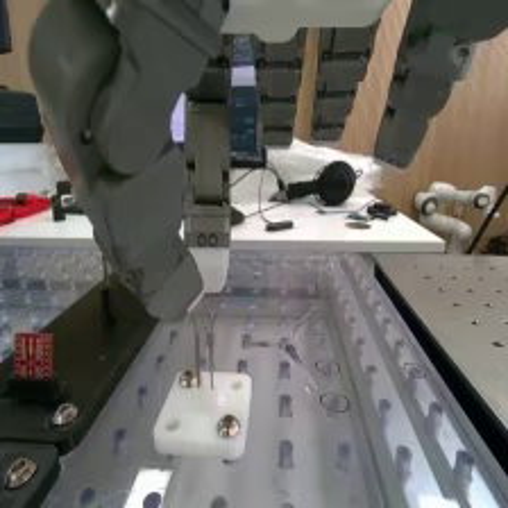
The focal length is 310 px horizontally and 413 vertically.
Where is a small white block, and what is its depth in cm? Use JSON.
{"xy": [205, 416], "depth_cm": 14.1}
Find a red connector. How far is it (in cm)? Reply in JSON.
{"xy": [35, 354], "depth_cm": 15.3}
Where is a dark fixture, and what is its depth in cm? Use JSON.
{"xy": [85, 341], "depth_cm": 19.3}
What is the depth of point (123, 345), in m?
0.188
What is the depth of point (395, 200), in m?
2.448
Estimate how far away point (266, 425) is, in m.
0.146
